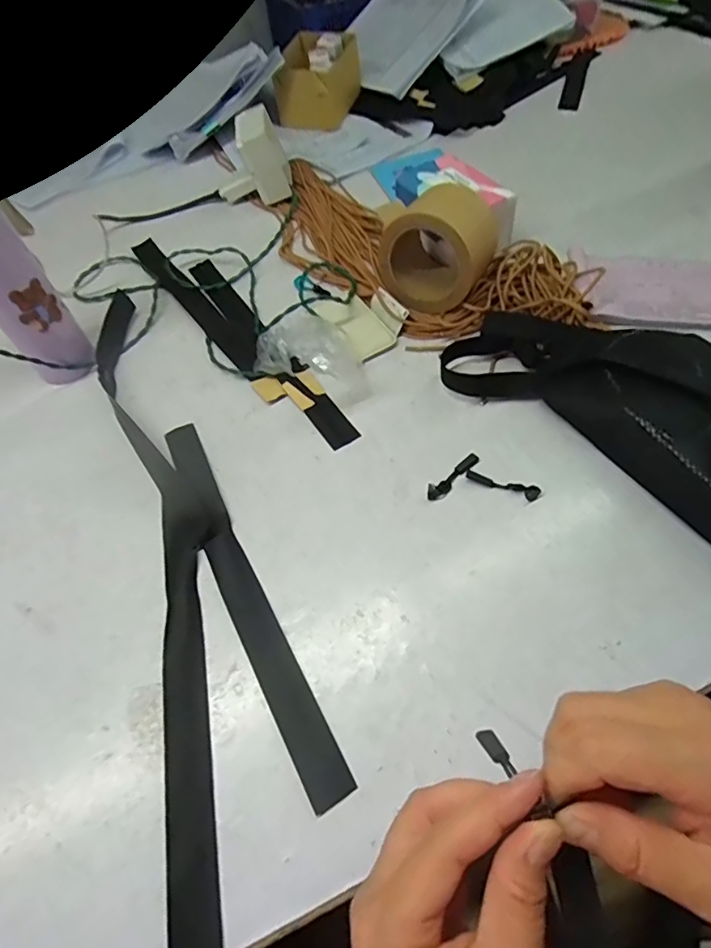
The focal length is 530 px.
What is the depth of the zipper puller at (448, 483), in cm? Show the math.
Endpoints: (427, 498), (479, 459)
Real size ≈ 5.7 cm
Size in pixels = √((479 - 427)² + (498 - 459)²) = 65 px
Distance from the camera = focal length · real size / size in pixels = 530 · 5.7 / 65 = 46.5 cm
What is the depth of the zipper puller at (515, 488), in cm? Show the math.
Endpoints: (465, 476), (540, 495)
Real size ≈ 6.8 cm
Size in pixels = √((540 - 465)² + (495 - 476)²) = 77 px
Distance from the camera = focal length · real size / size in pixels = 530 · 6.8 / 77 = 46.8 cm
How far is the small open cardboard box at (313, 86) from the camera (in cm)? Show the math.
Endpoints: (316, 32), (316, 130)
Real size ≈ 15.6 cm
Size in pixels = 130 - 32 = 98 px
Distance from the camera = focal length · real size / size in pixels = 530 · 15.6 / 98 = 84.4 cm
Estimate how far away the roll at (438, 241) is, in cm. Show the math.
Endpoints: (392, 295), (486, 201)
Real size ≈ 14.0 cm
Size in pixels = √((486 - 392)² + (295 - 201)²) = 133 px
Distance from the camera = focal length · real size / size in pixels = 530 · 14.0 / 133 = 55.8 cm
